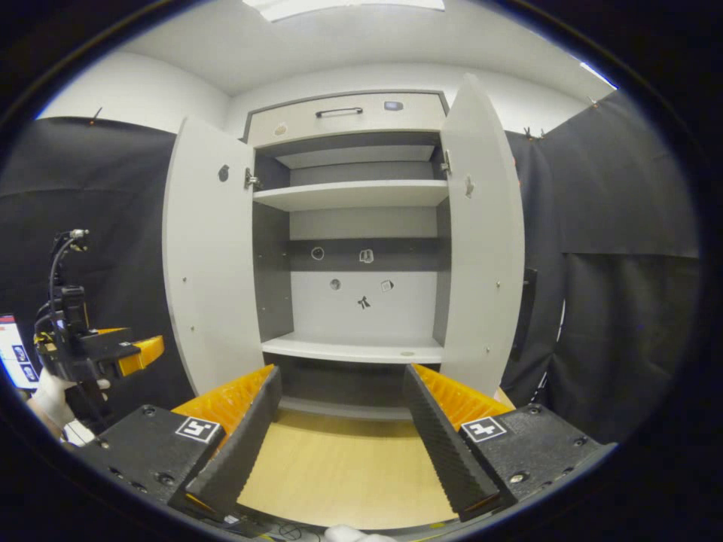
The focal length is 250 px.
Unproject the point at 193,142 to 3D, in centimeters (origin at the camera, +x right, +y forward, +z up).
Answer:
(-29.9, 30.2, 27.4)

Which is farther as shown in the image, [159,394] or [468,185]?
[159,394]

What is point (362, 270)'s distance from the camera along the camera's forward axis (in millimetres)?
879

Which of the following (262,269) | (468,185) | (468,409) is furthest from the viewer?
(262,269)

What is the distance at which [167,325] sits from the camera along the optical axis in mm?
779

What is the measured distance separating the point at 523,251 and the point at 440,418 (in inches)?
9.36

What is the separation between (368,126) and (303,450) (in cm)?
105.3

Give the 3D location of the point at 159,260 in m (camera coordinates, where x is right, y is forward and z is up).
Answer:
(-0.867, 0.774, 0.062)

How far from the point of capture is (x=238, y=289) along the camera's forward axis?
0.52 m

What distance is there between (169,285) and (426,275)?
0.77 m

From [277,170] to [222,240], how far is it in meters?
0.40

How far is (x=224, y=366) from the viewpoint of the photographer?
1.447 ft

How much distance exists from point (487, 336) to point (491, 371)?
0.190 ft

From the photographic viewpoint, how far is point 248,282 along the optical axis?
56.9 cm

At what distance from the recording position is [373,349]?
668 millimetres

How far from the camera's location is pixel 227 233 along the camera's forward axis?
1.534ft

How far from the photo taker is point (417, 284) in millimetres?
859

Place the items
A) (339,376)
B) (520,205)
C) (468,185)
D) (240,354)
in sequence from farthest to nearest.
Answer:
(339,376) → (240,354) → (468,185) → (520,205)

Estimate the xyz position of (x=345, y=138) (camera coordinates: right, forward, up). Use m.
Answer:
(-0.033, 0.534, 0.388)

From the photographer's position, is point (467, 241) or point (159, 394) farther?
point (159, 394)

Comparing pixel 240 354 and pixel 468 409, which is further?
pixel 240 354

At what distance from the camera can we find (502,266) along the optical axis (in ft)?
0.89

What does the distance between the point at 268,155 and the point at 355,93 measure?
328 mm
